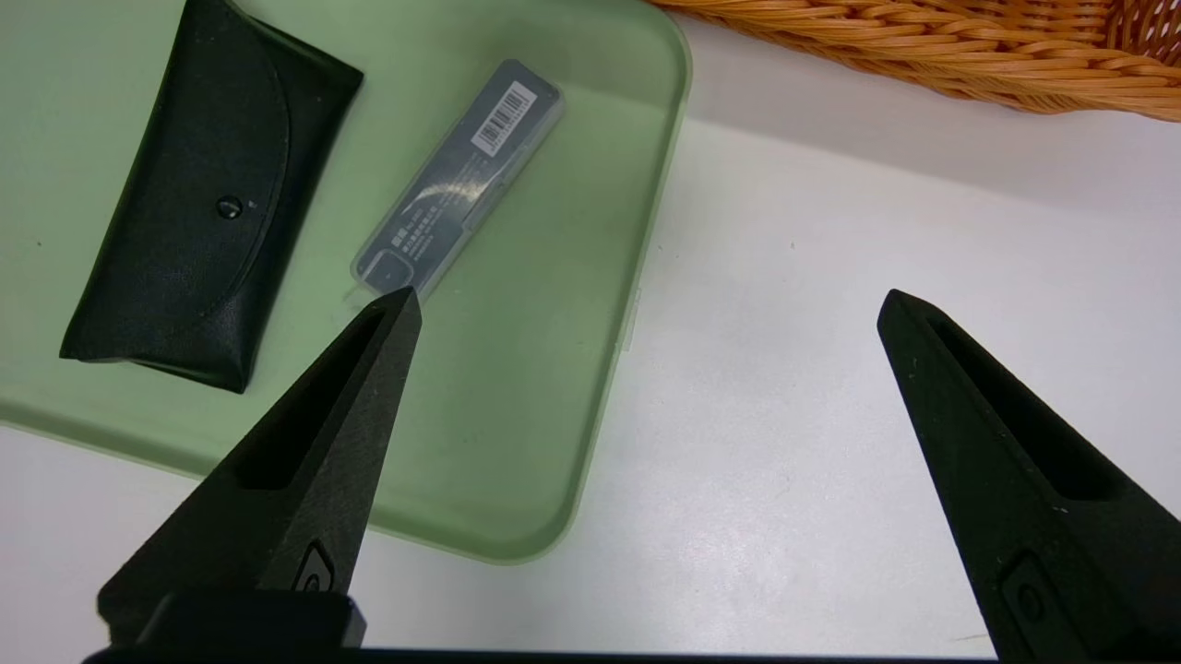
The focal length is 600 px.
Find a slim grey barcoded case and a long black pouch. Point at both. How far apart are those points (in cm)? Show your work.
Slim grey barcoded case: at (461, 175), depth ≈ 27.3 cm
Long black pouch: at (203, 195), depth ≈ 25.7 cm
Difference in the image plane ≈ 11.0 cm
Depth difference = 27.3 - 25.7 = 1.6 cm
Distance = √(difference in the image plane² + depth difference²) = √(11.0² + 1.6²) = 11.1 cm
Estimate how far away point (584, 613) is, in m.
0.287
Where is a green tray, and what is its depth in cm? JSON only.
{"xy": [517, 369], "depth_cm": 28.8}
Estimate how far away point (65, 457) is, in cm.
29.6
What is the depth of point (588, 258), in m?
0.287
